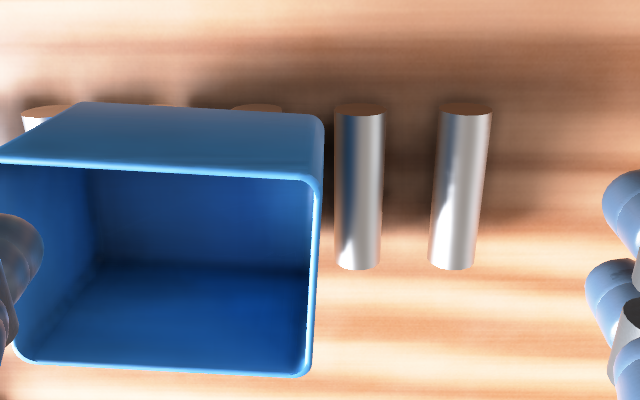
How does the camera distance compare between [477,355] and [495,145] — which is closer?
[495,145]

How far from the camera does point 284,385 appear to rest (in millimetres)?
371

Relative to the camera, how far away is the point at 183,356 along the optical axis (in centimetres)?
22.2

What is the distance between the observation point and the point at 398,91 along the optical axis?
287mm

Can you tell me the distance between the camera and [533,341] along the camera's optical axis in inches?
13.86

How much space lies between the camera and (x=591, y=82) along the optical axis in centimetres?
28.3

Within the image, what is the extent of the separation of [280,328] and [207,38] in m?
0.151

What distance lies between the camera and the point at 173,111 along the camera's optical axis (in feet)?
0.795

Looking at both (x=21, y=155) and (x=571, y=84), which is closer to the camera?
(x=21, y=155)

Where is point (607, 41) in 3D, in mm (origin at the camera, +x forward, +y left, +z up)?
(274, -147, 81)

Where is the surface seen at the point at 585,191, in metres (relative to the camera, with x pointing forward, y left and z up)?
(0.308, -0.153, 0.005)

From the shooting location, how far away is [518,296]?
1.109 ft

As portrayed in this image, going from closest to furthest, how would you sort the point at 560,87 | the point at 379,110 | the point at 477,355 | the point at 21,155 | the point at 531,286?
the point at 21,155 < the point at 379,110 < the point at 560,87 < the point at 531,286 < the point at 477,355

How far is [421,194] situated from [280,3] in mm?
130

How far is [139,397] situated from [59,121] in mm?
234

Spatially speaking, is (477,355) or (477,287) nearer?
(477,287)

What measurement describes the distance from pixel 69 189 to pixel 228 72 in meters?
0.099

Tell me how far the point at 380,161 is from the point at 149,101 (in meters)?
0.129

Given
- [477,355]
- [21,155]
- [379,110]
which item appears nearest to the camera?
[21,155]

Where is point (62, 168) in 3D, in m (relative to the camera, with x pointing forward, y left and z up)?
(0.242, 0.116, 0.014)

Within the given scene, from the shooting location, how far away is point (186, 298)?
26.0 cm

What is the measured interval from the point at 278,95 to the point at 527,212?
159mm

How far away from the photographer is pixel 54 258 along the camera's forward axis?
23.9cm
